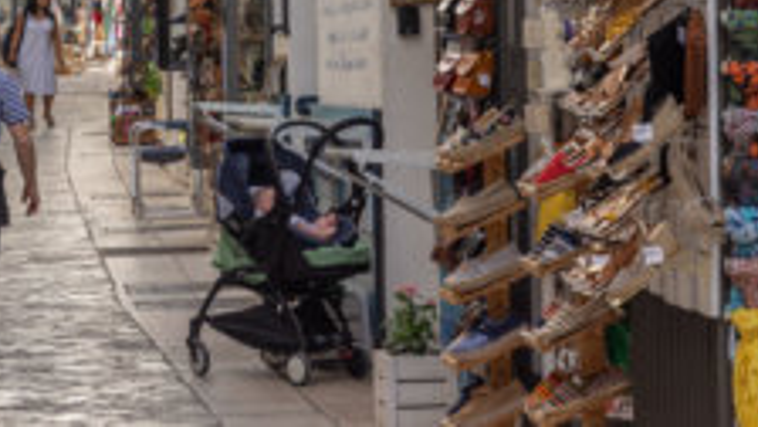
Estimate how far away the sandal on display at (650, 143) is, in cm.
658.6
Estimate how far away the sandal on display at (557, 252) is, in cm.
726.0
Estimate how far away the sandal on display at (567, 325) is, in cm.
723.2
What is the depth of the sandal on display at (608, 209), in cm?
682.0
